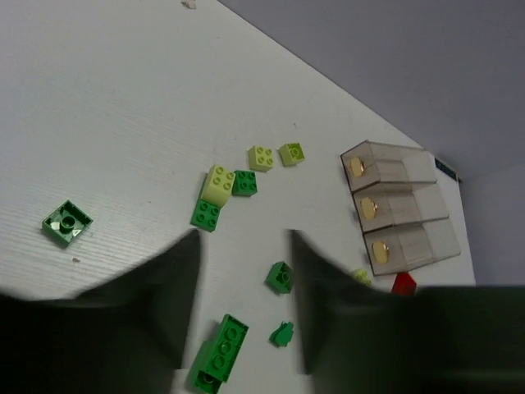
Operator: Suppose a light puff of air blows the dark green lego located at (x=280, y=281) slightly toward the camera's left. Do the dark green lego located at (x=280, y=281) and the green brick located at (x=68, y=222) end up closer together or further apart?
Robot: Closer together.
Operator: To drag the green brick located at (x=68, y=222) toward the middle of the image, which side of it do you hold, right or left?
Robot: Right.
